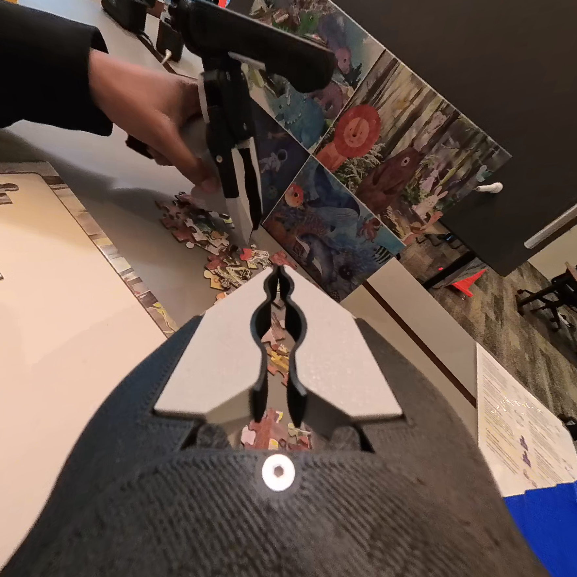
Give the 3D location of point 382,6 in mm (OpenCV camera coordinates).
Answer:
(99, -300, 286)

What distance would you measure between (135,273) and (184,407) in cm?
19.7

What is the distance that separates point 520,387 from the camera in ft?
1.61

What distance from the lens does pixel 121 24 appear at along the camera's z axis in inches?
19.89

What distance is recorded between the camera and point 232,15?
18.9 cm

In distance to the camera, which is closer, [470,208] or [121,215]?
[121,215]

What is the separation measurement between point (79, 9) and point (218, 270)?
1.927ft

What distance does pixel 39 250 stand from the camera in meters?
0.19

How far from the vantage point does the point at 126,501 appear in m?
0.04

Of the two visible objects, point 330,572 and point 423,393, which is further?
point 423,393

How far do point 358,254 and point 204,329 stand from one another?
0.861ft

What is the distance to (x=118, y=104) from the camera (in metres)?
0.21

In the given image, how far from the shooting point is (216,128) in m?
0.21

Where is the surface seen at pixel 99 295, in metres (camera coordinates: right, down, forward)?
(-0.146, 0.006, 0.198)

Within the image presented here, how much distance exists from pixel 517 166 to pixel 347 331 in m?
0.31

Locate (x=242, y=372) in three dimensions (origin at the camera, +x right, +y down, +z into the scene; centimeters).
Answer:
(-1.3, 2.4, 7.4)

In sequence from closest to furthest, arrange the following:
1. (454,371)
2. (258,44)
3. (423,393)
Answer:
(423,393), (258,44), (454,371)

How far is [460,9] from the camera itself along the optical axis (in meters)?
0.27

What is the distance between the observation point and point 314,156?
307mm

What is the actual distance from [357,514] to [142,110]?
28.8 centimetres

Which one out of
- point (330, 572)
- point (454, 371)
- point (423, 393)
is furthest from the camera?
point (454, 371)

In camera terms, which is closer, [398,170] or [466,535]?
[466,535]

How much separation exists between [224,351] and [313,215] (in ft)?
0.91
